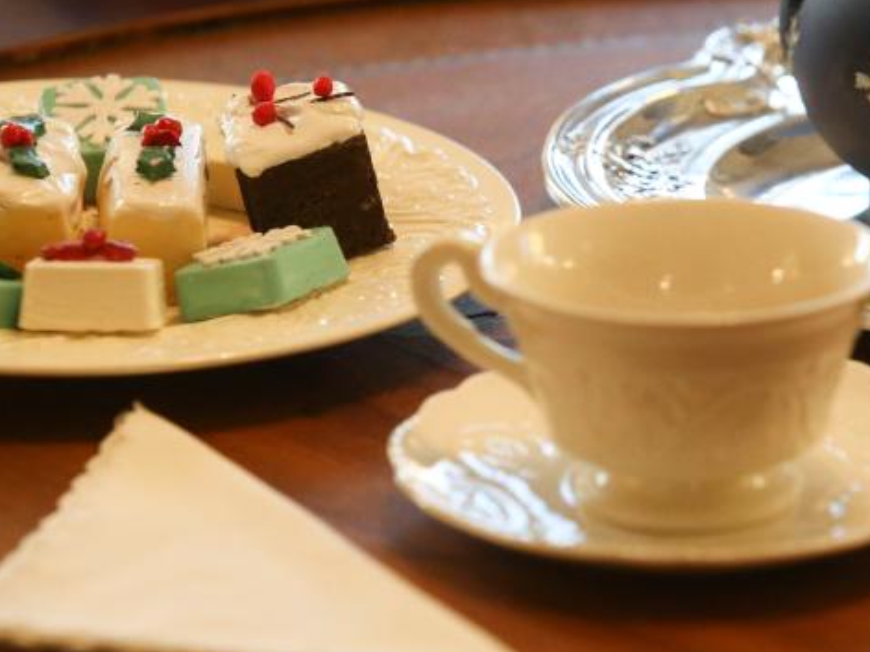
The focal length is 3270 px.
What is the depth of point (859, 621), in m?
0.785
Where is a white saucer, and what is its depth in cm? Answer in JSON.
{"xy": [545, 518], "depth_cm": 80.5}
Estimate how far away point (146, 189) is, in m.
0.938
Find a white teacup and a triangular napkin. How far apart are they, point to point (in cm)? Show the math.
White teacup: pixel (669, 344), depth ≈ 76.8 cm
Triangular napkin: pixel (228, 584), depth ≈ 77.9 cm
Difference across the image ≈ 12.0 cm
Depth difference = 77.9 - 76.8 = 1.1 cm
Distance = √(difference across the image² + depth difference²) = √(12.0² + 1.1²) = 12.1 cm
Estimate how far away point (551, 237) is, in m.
0.819
